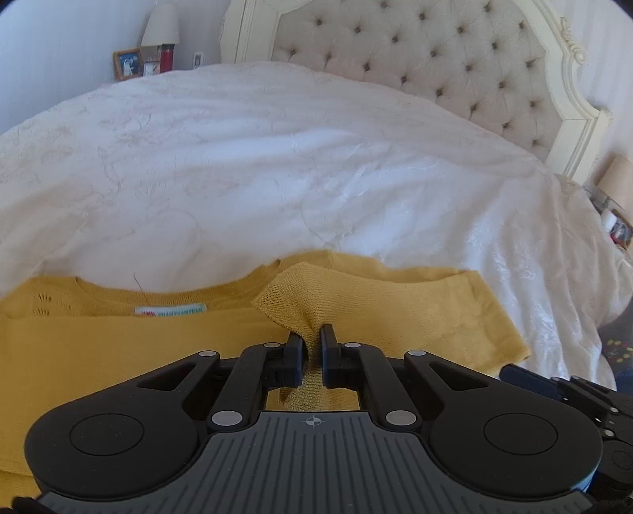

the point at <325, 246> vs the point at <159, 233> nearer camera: The point at <159, 233>
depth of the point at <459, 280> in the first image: 30.6 cm
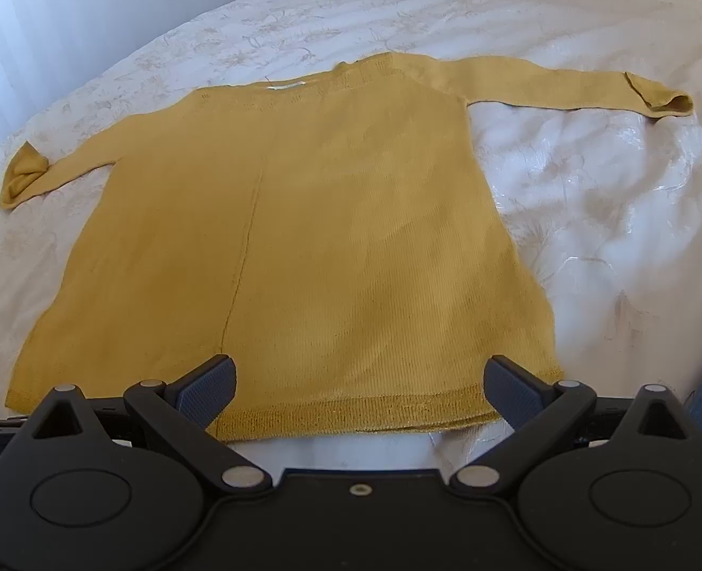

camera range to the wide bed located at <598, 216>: 25.6 cm
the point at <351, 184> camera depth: 31.0 cm
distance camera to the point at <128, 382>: 23.1 cm
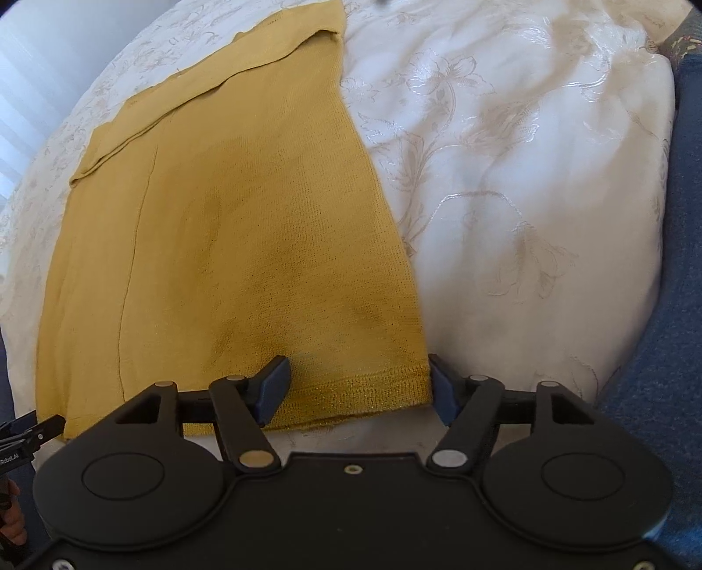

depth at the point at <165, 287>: 18.7 cm
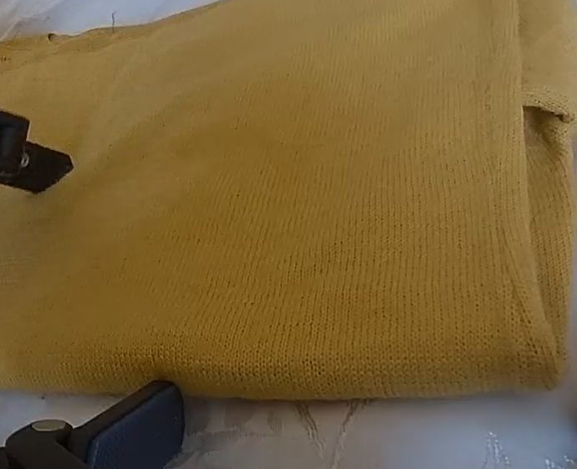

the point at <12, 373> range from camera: 16.8 cm
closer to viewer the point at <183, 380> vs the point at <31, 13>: The point at <183, 380>
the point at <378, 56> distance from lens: 22.4 cm
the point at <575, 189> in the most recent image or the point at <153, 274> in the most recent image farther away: The point at <153, 274> in the most recent image
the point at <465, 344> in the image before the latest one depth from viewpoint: 13.5 cm
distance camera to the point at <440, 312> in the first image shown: 26.2 cm
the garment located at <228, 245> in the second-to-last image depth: 18.3 cm
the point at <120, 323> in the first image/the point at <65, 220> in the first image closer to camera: The point at <120, 323> in the first image
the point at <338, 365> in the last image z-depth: 13.3 cm
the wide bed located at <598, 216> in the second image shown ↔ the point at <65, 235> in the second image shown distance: 51.3 cm
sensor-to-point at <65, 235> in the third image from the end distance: 35.6 cm
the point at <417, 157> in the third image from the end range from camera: 32.1 cm
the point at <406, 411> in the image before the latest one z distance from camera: 13.3 cm
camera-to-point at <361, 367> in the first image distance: 9.2 cm
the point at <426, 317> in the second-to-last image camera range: 14.2 cm
